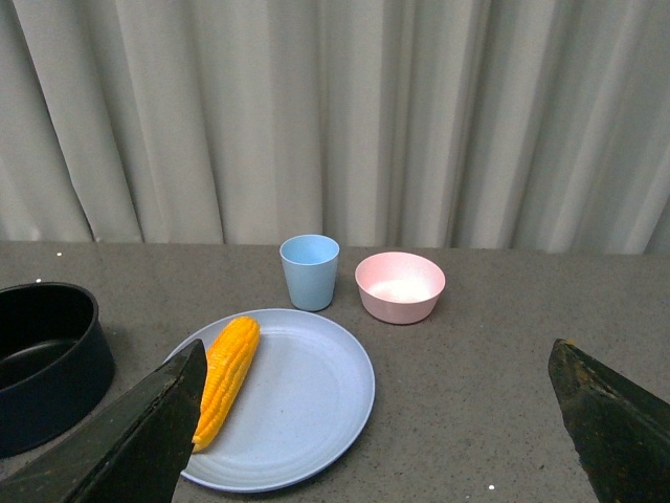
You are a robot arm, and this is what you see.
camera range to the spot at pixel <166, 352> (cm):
49.7
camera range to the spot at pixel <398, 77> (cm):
60.4
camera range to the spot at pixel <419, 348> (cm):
50.1
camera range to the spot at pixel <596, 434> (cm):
8.3
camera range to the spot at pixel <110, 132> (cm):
63.0
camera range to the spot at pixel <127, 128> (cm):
63.3
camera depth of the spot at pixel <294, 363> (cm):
47.3
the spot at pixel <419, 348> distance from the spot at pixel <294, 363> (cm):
15.0
